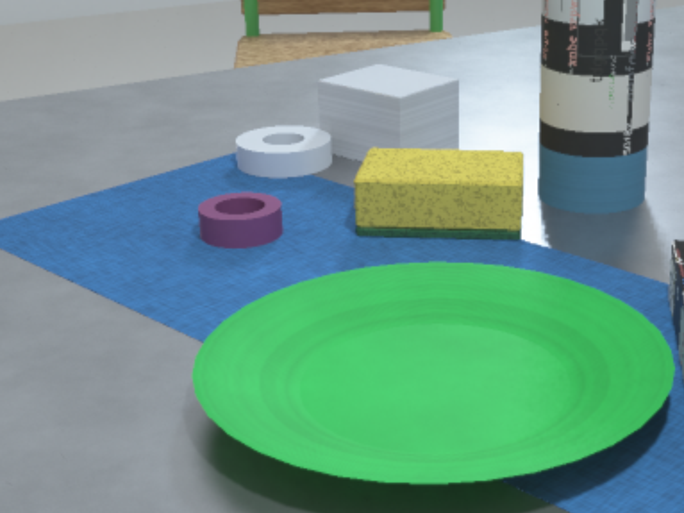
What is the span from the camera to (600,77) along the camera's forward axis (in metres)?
0.777

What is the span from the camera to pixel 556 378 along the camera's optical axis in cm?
58.9

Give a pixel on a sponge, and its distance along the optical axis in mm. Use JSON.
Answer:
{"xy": [440, 193], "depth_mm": 766}

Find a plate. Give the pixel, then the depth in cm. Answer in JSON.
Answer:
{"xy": [433, 372], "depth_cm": 60.0}

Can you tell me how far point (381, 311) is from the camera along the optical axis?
25.94 inches

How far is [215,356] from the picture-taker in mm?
597

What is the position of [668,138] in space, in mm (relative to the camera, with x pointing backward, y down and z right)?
(-969, -96, 266)

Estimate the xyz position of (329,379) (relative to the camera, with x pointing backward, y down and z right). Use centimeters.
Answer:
(-59.9, 6.0, -0.6)

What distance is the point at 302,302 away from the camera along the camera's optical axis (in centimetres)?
65.7

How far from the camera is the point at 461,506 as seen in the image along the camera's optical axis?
49.9 cm

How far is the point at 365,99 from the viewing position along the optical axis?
0.911 meters

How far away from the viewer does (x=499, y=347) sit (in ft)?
2.041
